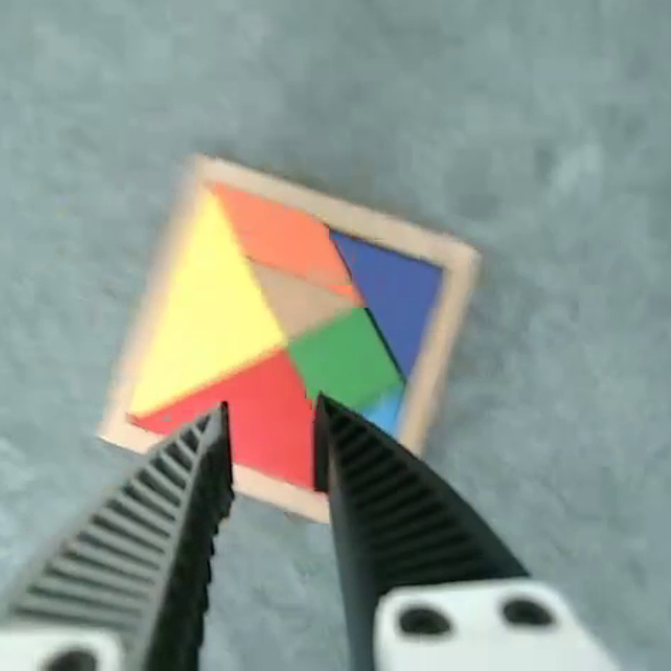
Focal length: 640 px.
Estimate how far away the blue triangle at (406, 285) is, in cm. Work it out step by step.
Actual size ≈ 3.2 cm
Opposite edges: (367, 306), (439, 268)
Apparent size = √((439 - 367)² + (306 - 268)²) = 81 px
Depth = focal length × actual size / apparent size = 640 × 3.2 / 81 = 25.3 cm
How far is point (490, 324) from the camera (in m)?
0.261
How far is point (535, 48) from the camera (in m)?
0.262
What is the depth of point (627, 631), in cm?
25.3
